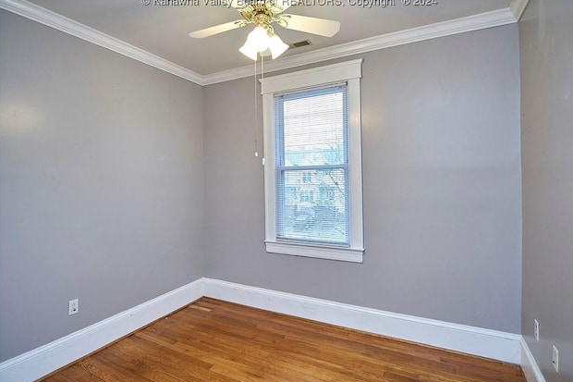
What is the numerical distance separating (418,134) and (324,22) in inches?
49.3

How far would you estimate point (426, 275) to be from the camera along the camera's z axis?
232 cm

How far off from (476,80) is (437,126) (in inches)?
16.5

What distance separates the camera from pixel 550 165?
152 centimetres

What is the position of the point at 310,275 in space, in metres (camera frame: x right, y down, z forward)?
(0.25, 0.83, 2.79)

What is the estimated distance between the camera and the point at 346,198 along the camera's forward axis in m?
2.64

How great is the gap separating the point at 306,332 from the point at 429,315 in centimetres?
106

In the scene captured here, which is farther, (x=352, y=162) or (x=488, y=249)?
(x=352, y=162)

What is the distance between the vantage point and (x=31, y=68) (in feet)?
6.47

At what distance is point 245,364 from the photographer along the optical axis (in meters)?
2.11

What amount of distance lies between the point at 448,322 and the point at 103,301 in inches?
112

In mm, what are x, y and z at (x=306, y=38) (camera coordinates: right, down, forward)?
(173, -1310, 2414)

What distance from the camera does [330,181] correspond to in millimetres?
2720

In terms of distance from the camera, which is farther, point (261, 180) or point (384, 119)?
point (261, 180)

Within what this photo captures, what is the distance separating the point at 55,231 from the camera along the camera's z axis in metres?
2.10

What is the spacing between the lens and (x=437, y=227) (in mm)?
2274

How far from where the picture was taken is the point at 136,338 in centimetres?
249

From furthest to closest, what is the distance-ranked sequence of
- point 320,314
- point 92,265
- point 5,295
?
point 320,314 > point 92,265 > point 5,295

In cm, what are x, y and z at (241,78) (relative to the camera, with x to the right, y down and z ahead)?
(-49, -125, 312)

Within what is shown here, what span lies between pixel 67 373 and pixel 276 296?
5.72 ft

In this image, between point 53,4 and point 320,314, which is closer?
point 53,4

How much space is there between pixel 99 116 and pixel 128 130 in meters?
0.26

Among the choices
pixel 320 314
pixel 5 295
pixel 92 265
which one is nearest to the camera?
pixel 5 295
